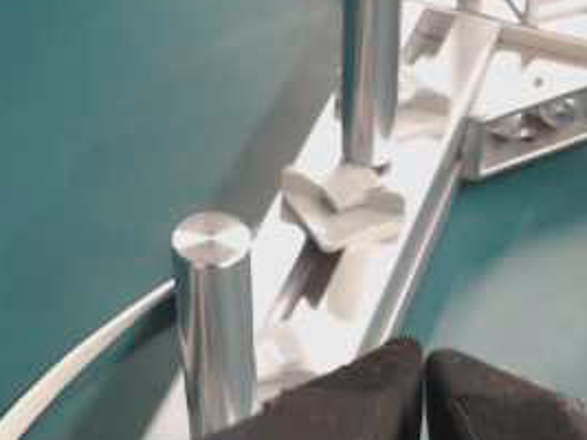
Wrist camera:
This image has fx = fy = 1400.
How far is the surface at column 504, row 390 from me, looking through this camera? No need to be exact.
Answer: 14 cm
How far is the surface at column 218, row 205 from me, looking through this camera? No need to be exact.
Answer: 33 cm
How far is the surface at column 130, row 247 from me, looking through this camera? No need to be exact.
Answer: 32 cm
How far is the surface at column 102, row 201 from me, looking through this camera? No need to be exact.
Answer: 33 cm
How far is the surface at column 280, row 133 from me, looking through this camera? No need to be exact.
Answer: 35 cm
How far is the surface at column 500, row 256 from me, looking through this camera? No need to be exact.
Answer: 32 cm
